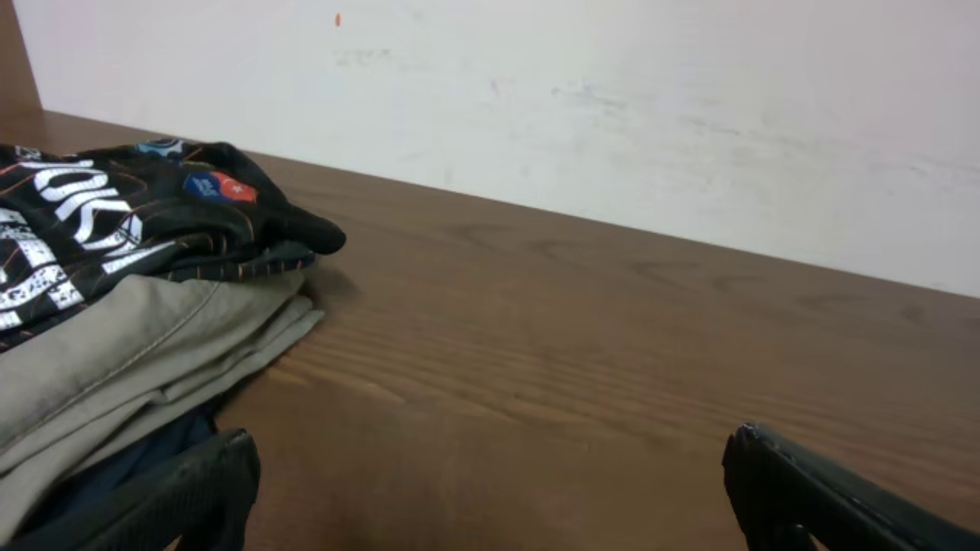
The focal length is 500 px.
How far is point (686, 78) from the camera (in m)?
0.531
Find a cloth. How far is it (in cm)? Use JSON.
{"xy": [164, 208], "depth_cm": 26.2}
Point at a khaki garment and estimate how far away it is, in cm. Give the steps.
Location: (169, 342)
Edge pixels: (85, 311), (161, 424)
Size in the image = √((161 - 85)² + (424 - 311)²) = 136 px
Physical size ≈ 6.2 cm
Distance from the camera = focal length · physical size / size in the image = 500 · 6.2 / 136 = 22.8 cm
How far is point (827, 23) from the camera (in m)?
0.498
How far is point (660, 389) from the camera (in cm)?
38.0
